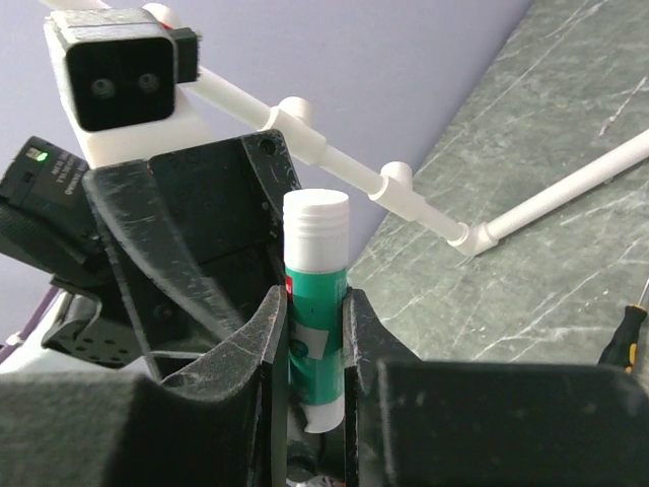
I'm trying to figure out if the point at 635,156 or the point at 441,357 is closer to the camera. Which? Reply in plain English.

The point at 635,156 and the point at 441,357 differ in depth, and the closer of them is the point at 635,156.

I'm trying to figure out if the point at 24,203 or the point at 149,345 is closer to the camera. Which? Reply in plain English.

The point at 24,203 and the point at 149,345 differ in depth, and the closer of them is the point at 149,345.

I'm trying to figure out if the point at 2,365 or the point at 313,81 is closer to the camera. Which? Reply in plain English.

The point at 2,365 and the point at 313,81 differ in depth, and the closer of them is the point at 2,365.

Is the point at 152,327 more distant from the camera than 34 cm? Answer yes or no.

no

